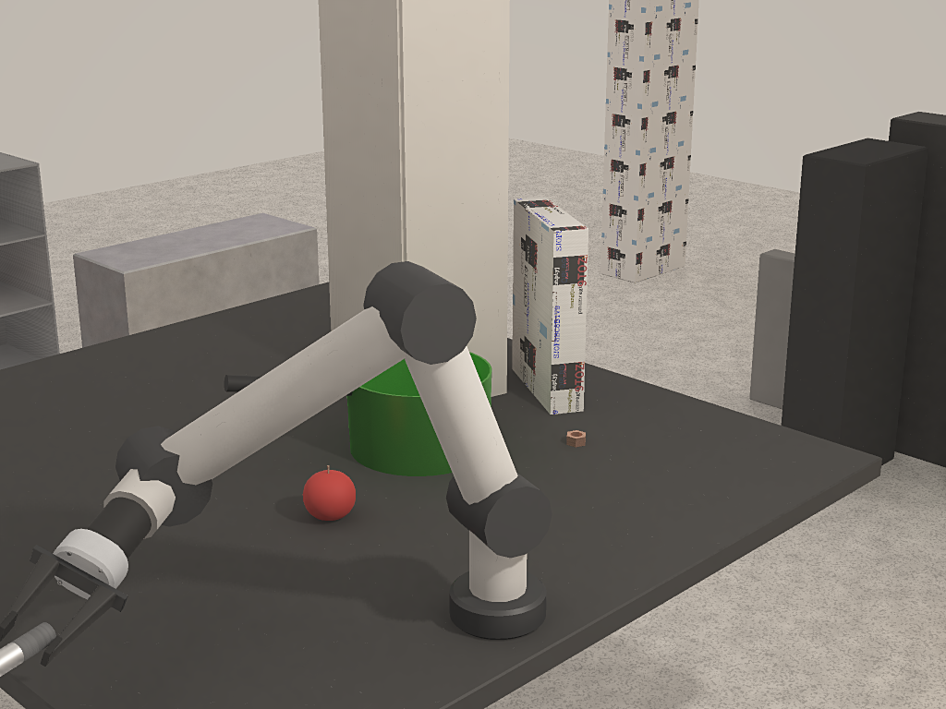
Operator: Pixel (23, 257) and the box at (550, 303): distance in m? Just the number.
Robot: 1.87
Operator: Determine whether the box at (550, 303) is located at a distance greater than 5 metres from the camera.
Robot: no
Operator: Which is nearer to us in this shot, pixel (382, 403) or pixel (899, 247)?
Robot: pixel (382, 403)
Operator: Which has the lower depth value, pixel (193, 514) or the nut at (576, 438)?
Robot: pixel (193, 514)
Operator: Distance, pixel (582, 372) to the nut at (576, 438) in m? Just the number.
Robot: 0.14
